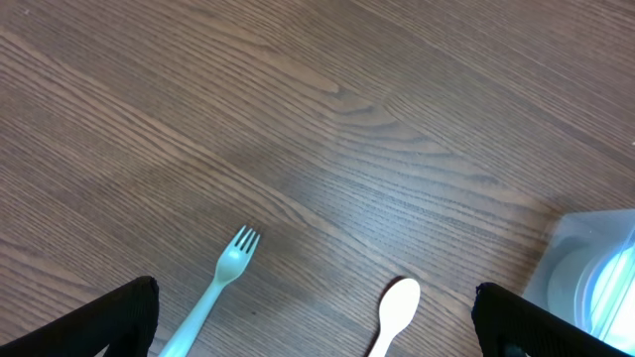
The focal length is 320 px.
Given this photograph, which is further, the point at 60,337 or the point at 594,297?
the point at 594,297

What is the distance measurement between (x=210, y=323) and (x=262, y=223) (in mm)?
104

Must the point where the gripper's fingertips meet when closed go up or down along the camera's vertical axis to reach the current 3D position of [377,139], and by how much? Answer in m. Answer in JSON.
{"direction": "up", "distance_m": 0.074}

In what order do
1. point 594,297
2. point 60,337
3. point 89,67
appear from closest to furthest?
point 60,337 < point 594,297 < point 89,67

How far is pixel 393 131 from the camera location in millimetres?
325

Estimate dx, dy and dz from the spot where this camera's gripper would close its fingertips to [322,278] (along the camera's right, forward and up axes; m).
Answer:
(0.005, 0.212, -0.060)

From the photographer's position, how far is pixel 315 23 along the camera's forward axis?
13.07 inches

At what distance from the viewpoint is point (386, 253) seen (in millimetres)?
313

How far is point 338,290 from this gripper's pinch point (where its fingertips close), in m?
0.22

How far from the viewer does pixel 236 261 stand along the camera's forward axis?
298mm

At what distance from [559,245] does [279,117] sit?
12.08 inches

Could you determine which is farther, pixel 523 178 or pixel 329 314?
pixel 523 178

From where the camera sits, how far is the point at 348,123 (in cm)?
32.3

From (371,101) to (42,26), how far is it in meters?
0.34

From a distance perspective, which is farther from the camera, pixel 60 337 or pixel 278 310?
pixel 278 310

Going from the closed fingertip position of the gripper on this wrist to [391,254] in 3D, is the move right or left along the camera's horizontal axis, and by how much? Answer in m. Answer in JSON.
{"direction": "right", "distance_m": 0.072}

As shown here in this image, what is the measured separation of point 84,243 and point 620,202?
1.755 feet

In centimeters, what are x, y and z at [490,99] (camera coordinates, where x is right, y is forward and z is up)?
(18.0, 33.5, 8.4)

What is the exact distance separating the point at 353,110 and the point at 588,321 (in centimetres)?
26.7

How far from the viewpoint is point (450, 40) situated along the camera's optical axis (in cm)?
33.8

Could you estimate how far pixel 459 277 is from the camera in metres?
0.32

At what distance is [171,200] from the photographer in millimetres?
306

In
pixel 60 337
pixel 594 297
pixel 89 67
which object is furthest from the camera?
pixel 89 67

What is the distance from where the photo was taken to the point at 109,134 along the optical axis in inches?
12.16

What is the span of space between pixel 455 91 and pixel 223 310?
317 millimetres

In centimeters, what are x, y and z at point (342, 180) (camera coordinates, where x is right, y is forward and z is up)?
(2.4, 31.7, -0.1)

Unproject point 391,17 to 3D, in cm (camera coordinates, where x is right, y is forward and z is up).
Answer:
(7.7, 33.7, 17.1)
